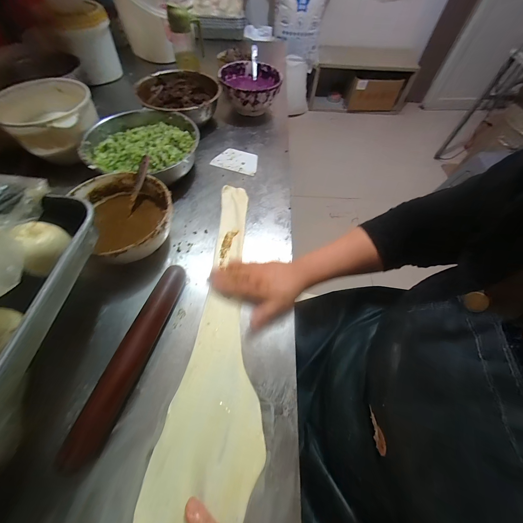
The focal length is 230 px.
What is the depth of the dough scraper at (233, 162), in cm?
57.3
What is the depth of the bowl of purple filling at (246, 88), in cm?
66.7
